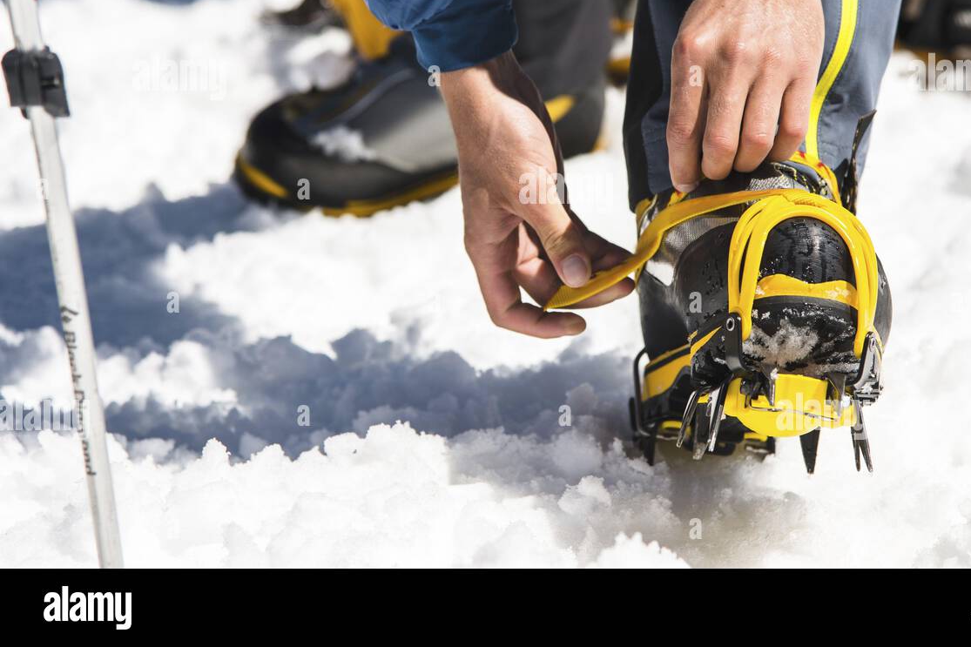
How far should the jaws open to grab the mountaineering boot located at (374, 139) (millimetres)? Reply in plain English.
A grasp on the mountaineering boot located at (374, 139) requires a jaw opening of about 113 mm.
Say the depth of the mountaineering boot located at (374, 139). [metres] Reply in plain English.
The range from the camera to the mountaineering boot located at (374, 139) is 1.30 m.
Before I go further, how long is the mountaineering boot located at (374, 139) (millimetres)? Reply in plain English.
Measured along its longest side, the mountaineering boot located at (374, 139) is about 290 mm.
